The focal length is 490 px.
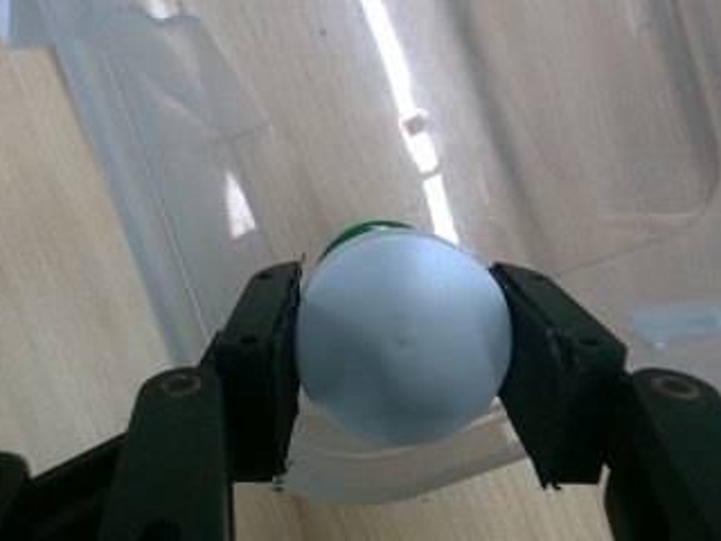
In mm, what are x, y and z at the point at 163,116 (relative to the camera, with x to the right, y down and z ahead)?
(-74, -58, 182)

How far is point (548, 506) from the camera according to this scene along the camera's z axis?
19.8cm

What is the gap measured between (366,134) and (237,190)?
0.053m

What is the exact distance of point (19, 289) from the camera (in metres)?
0.186

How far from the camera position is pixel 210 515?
0.048m

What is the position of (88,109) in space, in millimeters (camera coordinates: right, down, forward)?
(-102, -60, 181)

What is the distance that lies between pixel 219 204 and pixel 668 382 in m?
0.156

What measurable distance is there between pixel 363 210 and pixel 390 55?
0.191 feet

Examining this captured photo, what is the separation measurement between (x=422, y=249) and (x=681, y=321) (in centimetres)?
16.1

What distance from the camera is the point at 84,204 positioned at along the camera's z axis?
0.184 meters

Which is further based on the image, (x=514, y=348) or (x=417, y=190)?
(x=417, y=190)

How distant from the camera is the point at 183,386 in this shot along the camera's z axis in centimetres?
6.8

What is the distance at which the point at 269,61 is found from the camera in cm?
18.1

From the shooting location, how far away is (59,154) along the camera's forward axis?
182 mm

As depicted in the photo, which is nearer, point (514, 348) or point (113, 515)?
point (113, 515)

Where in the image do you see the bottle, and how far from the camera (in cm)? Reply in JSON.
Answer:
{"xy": [399, 339], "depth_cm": 8.2}

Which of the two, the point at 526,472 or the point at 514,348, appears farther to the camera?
the point at 526,472

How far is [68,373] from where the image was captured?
189 mm
